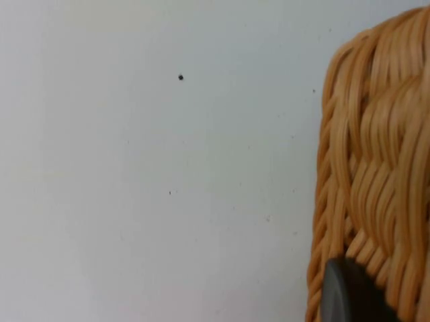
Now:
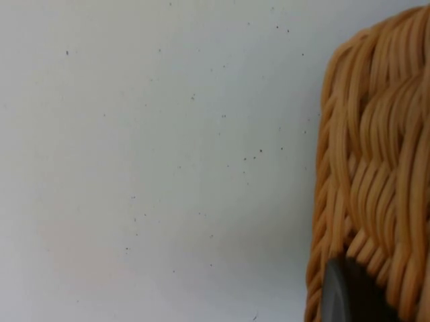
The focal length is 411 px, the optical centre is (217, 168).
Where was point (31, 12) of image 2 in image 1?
[152, 168]
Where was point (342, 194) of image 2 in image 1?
moved
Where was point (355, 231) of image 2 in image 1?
moved
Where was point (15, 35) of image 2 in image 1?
[139, 186]
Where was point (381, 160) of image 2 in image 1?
moved
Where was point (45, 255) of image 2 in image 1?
out of view
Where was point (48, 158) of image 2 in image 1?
[157, 282]
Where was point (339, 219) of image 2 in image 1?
moved
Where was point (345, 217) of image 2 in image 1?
moved
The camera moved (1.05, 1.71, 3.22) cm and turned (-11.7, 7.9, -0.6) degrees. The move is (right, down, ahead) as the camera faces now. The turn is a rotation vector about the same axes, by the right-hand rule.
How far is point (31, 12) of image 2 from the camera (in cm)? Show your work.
In image 1: (152, 168)
Lens distortion: small
Without the rotation = (152, 168) rotated by (11.7, -7.9, 0.6) degrees = (90, 80)
Disparity in y = 80 - 12 = 68 px
Pixels from centre = 80 - 168 = -88 px
Depth = (focal length * move down - pixels from centre * move ahead) / disparity = (411 * 1.71 - (-88) * 3.22) / 68 = (702.81 - (-283.36)) / 68 = 986.17 / 68 = 14.5 cm
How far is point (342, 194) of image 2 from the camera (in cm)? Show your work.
In image 1: it moved, so can't triangulate
Depth by eye: about 12.6 cm
